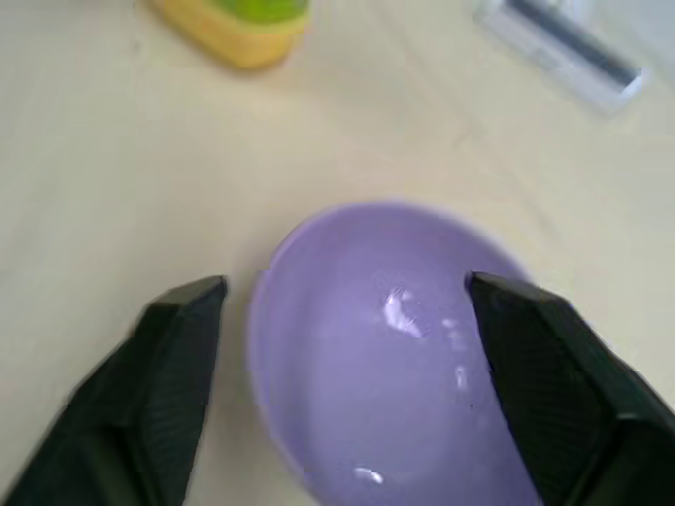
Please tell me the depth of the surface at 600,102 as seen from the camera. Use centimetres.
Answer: 36.6 cm
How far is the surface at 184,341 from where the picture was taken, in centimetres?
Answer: 7.0 cm
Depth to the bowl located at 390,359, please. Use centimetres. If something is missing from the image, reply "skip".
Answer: 19.4 cm
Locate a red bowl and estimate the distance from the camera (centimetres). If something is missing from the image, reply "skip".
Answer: skip
